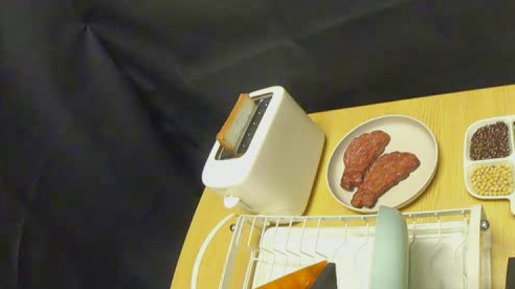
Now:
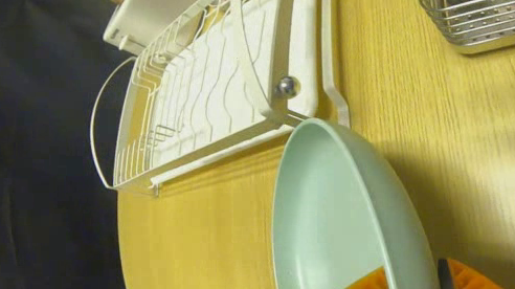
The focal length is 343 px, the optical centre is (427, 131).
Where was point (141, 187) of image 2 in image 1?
out of view
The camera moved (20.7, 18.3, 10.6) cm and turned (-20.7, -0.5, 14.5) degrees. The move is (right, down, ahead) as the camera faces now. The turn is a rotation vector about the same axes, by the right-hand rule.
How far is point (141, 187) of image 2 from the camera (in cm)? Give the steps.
Match in image 1: out of view, so can't triangulate
Estimated depth ≈ 42.7 cm
